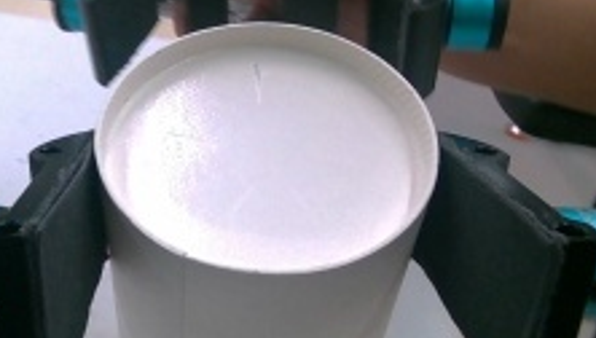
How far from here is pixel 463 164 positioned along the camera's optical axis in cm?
9.1

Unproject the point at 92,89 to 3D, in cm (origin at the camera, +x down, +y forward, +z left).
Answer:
(-5.6, 39.1, 14.3)

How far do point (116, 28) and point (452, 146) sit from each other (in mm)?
110

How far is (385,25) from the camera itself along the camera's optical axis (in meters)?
0.194

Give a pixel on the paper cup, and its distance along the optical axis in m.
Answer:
(259, 140), 0.089 m

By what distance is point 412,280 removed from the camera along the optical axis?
290mm

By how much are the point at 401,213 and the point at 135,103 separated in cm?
4.4

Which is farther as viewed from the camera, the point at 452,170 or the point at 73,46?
the point at 73,46

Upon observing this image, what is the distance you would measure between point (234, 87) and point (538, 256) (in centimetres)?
5.0

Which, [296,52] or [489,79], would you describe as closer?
[296,52]

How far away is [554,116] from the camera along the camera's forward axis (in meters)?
0.371

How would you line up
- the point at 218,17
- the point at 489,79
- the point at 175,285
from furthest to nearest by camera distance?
the point at 489,79, the point at 218,17, the point at 175,285

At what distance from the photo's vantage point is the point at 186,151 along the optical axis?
3.41 inches

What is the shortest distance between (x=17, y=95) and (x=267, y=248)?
0.342 meters

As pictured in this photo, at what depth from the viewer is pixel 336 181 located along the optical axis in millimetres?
87

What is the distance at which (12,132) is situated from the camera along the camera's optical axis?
323 millimetres

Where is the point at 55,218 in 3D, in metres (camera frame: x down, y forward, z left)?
(0.006, 0.072, 0.031)

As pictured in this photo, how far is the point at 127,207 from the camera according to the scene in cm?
8.0
